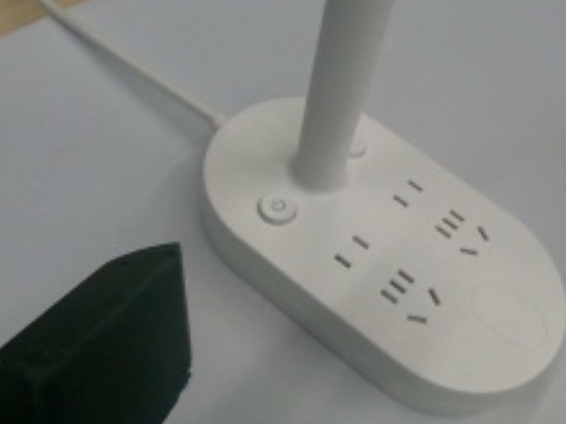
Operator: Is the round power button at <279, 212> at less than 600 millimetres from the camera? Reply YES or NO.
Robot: YES
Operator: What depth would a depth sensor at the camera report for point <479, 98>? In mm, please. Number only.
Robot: 344
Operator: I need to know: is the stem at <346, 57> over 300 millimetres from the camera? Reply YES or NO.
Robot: NO
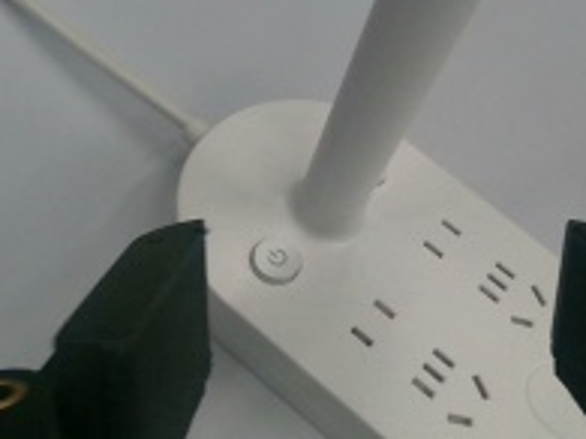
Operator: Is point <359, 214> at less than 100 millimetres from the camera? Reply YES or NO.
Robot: NO
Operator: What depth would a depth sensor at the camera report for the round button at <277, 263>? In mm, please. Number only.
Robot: 206
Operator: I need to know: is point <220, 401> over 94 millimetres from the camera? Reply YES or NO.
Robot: YES
